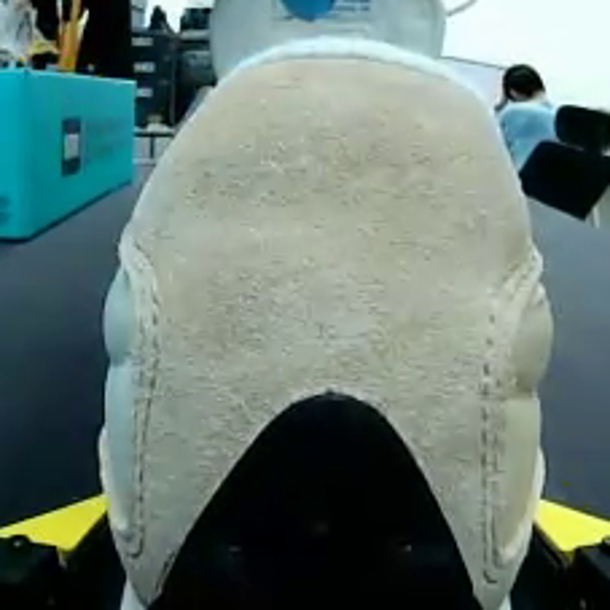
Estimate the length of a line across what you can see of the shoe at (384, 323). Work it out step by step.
True size ≈ 7.6 cm
Endpoints: (107, 315), (550, 329)
Size in the image = sqrt((550 - 107)^2 + (329 - 315)^2) = 443 px
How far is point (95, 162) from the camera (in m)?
0.584
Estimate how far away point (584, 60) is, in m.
3.109
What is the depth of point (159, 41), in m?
2.561
